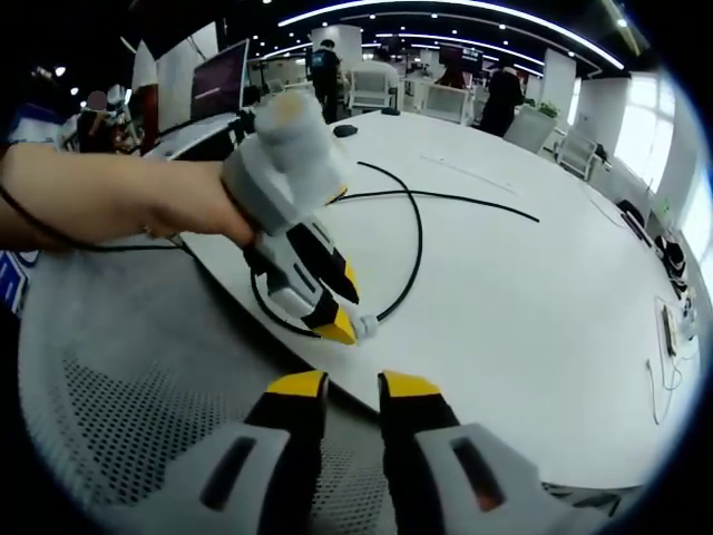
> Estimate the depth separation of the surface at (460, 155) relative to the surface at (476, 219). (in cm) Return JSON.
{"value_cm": 21.1}
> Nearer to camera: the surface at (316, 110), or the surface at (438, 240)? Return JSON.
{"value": "surface at (316, 110)"}
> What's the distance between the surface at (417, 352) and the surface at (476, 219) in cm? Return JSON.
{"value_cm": 28.7}
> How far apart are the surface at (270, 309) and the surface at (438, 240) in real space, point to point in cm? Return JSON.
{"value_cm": 26.5}
